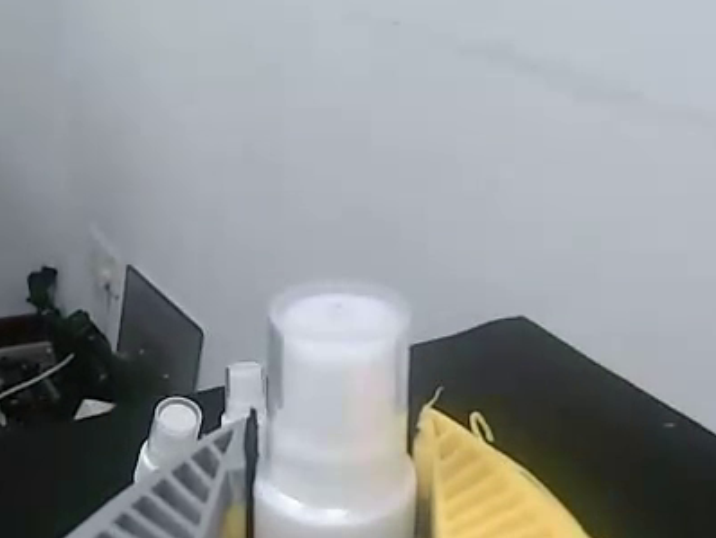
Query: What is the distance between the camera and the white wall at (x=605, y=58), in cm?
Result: 73
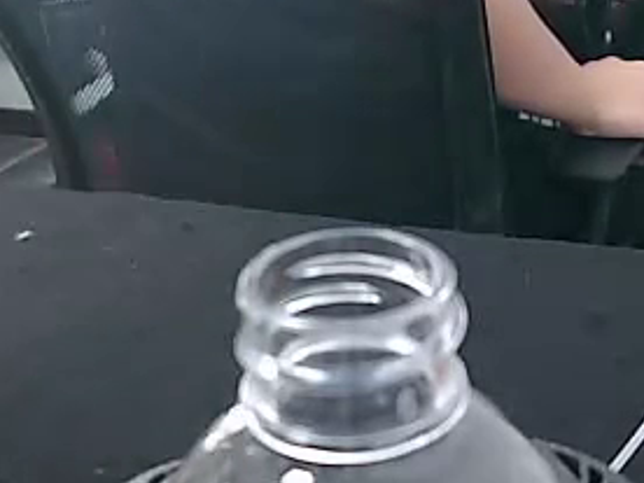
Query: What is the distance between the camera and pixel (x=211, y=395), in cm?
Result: 43
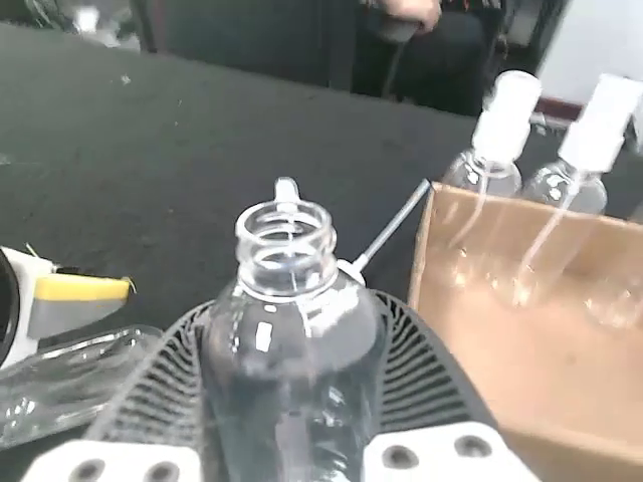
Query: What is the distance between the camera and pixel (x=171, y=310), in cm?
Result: 32
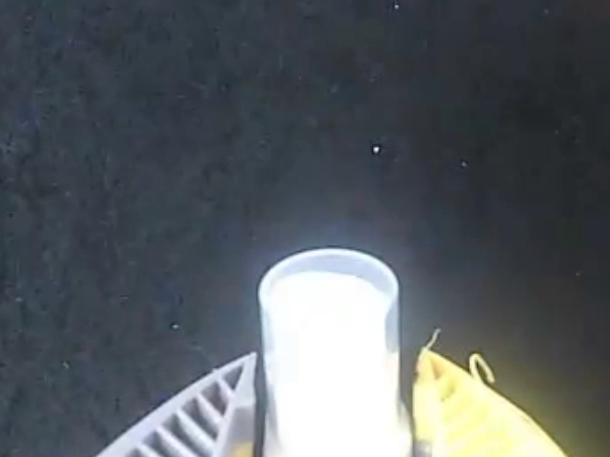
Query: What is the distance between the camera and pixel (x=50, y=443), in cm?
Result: 24
